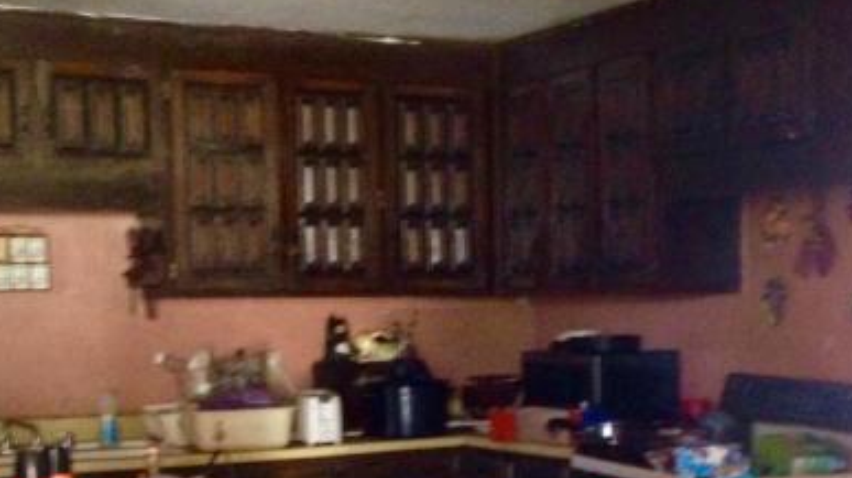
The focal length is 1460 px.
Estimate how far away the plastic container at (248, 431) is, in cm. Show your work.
Opposite edges: (191, 432), (294, 426)
Actual span ≈ 35.2 cm
Span in pixels = sqrt((294 - 191)^2 + (432 - 426)^2) = 103 px
Distance = focal length * actual span / span in pixels = 1460 * 35.2 / 103 = 499.0 cm
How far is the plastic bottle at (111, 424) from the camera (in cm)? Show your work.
Opposite edges: (110, 395), (109, 448)
Actual span ≈ 18.9 cm
Span in pixels = sqrt((110 - 109)^2 + (448 - 395)^2) = 53 px
Distance = focal length * actual span / span in pixels = 1460 * 18.9 / 53 = 520.6 cm
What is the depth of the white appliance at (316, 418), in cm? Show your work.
Opposite edges: (319, 390), (319, 446)
Actual span ≈ 19.7 cm
Span in pixels = 446 - 390 = 56 px
Distance = focal length * actual span / span in pixels = 1460 * 19.7 / 56 = 513.6 cm
